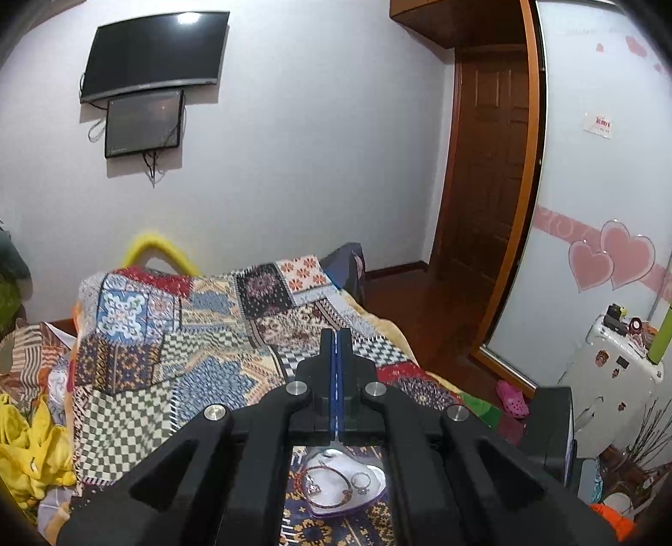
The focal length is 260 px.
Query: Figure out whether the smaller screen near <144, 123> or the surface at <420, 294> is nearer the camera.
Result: The smaller screen near <144, 123>
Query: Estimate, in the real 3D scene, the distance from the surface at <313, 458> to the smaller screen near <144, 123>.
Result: 1.33 m
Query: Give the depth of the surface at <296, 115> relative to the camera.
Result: 1.23 m
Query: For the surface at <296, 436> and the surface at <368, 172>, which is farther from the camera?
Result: The surface at <368, 172>
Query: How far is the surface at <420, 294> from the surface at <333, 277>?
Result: 0.76 m
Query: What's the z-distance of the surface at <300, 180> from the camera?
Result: 1.41 m
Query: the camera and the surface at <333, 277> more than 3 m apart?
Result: No
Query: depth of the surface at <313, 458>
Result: 0.25 m
